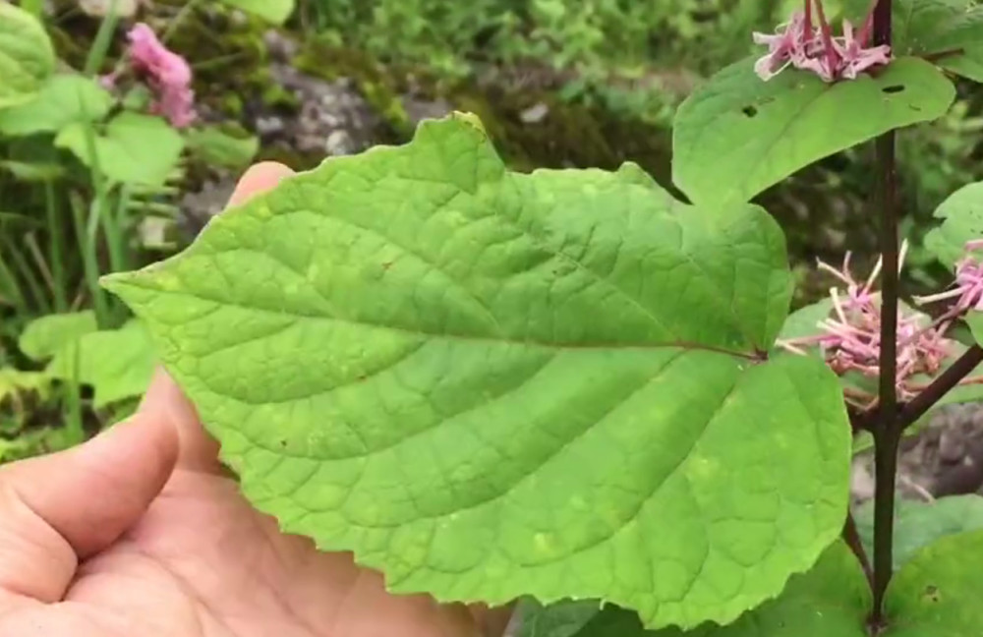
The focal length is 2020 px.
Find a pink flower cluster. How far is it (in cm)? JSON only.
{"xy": [865, 332], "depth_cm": 56.9}
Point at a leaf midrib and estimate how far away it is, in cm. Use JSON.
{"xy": [436, 336], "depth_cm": 49.9}
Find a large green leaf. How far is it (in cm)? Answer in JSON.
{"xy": [790, 123], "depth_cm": 46.8}
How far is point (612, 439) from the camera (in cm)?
48.7
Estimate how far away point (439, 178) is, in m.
0.502
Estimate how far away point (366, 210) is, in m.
0.500
